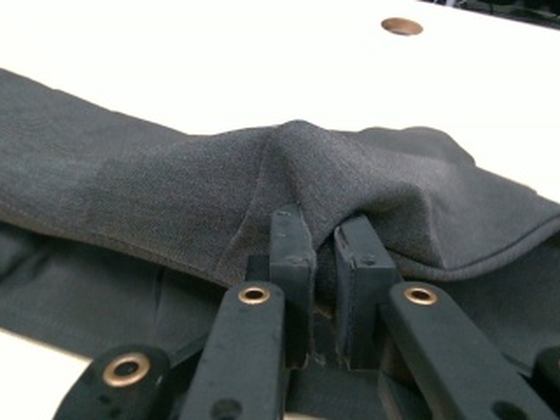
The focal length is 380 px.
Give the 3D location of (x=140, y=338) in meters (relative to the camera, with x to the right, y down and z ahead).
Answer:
(-0.068, 0.063, 0.186)

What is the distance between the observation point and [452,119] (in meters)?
0.320

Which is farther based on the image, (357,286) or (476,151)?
(476,151)

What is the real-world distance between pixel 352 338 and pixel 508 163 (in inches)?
10.46

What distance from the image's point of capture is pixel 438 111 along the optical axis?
32.8 centimetres

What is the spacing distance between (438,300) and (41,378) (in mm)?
193

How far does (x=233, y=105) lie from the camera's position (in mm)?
328

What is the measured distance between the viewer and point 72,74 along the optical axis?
356 mm

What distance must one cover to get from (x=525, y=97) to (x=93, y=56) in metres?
0.414

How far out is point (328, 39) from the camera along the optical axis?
411 millimetres

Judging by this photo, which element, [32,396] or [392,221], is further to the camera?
[32,396]

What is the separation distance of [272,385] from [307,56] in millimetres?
379

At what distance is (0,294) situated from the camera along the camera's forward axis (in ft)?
0.668

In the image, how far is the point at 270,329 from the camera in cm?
6.2

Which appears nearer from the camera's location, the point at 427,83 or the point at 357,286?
the point at 357,286

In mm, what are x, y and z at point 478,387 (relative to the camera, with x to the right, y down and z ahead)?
(26, 24, 50)

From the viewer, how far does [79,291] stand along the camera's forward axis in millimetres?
202
